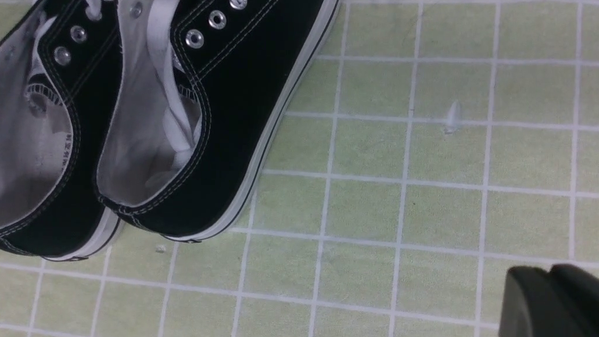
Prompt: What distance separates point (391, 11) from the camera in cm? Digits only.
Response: 35.9

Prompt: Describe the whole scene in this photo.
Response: A pair of black sneakers with white laces and metal eyelets sits in the upper left on a pale green surface patterned with a grid of white lines. A dark, ridged gripper tip shows in the lower right corner. The rest of the surface is mostly clear.

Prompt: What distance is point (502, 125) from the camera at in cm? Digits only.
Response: 32.1

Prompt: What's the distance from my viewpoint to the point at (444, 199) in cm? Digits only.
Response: 32.0

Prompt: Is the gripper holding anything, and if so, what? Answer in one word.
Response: Nothing

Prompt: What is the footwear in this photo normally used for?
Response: It is worn on the feet to protect them when walking.

